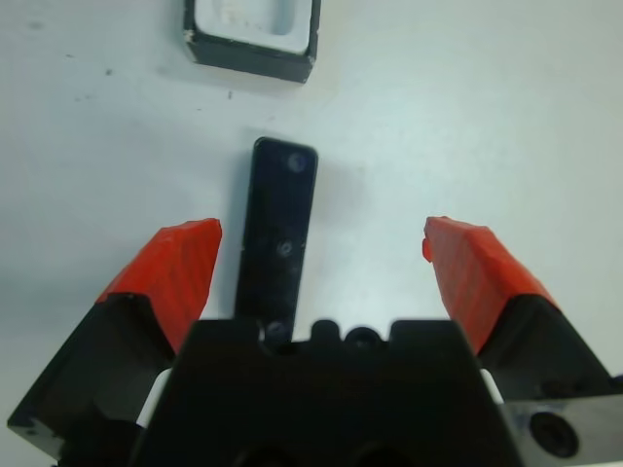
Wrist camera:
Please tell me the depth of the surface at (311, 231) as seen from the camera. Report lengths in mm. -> 147 millimeters.
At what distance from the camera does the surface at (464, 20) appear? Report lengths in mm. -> 153 millimeters.
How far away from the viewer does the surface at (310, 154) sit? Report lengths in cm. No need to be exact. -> 13 centimeters.
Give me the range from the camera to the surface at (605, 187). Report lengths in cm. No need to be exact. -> 18 centimeters.
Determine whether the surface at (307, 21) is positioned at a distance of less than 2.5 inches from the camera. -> No.
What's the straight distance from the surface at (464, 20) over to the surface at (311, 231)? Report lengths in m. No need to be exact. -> 0.14 meters.
